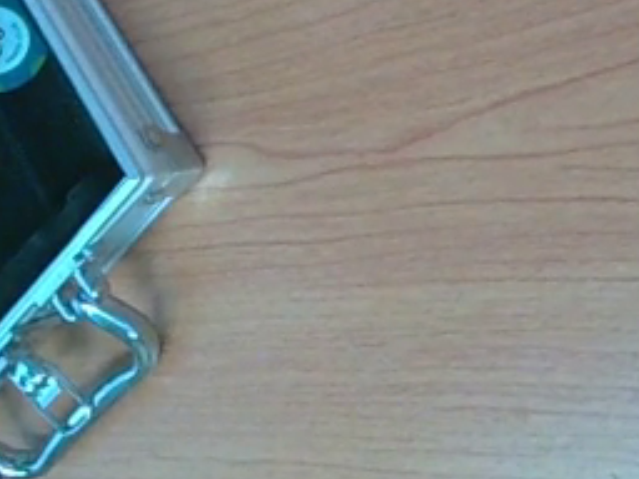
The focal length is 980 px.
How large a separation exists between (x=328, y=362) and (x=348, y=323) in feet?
0.053

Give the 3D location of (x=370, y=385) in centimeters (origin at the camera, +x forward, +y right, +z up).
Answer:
(31.4, 1.7, -4.5)

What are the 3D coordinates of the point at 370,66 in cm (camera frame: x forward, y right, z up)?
(29.5, 1.6, 5.3)

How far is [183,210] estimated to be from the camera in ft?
1.148

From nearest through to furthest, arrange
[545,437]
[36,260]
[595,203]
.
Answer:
[595,203], [545,437], [36,260]

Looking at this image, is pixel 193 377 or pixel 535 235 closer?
pixel 535 235

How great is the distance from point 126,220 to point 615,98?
0.166 m

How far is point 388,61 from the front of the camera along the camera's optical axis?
0.957 ft

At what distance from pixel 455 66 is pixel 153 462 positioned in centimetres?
19.0

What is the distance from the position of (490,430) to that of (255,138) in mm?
119

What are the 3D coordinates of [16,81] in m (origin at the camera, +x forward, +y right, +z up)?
(0.349, -0.104, 0.056)

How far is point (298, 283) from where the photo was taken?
325 millimetres

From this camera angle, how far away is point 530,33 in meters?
0.263

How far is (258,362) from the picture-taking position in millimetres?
340

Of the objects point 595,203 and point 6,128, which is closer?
point 595,203

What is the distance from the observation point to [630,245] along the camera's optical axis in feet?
0.841

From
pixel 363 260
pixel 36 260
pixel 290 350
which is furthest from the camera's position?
pixel 36 260

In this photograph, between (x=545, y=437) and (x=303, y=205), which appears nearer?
(x=545, y=437)

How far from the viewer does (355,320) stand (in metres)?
0.314

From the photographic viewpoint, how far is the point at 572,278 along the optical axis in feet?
0.879

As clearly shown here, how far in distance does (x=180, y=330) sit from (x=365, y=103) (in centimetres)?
11.3

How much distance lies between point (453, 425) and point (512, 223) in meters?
0.065

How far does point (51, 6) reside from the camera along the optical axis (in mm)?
334
